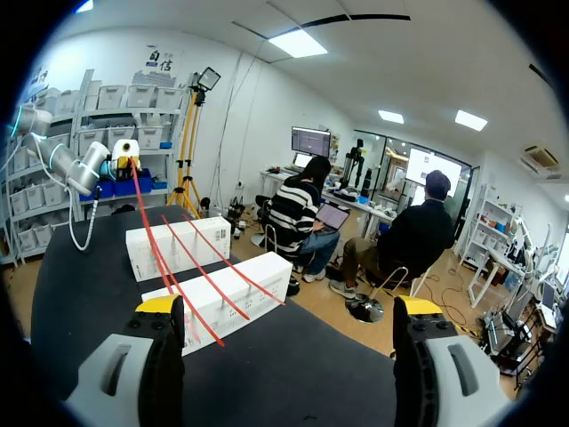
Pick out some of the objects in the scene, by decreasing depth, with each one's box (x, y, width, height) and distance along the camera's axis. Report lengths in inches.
black tripod: [340, 139, 24, 50]; 144.9 in
laptop: [284, 153, 28, 20]; 102.4 in
computer monitor: [293, 153, 19, 15]; 102.2 in
computer monitor: [292, 126, 39, 31]; 92.8 in
yellow tripod: [166, 90, 38, 129]; 72.7 in
white desk: [260, 171, 134, 67]; 65.0 in
laptop: [316, 204, 33, 31]; 64.0 in
computer monitor: [405, 149, 56, 48]; 60.7 in
black chair: [345, 262, 67, 61]; 54.7 in
white cardboard box: [125, 217, 105, 65]; 17.8 in
white cardboard box: [142, 252, 150, 104]; 13.0 in

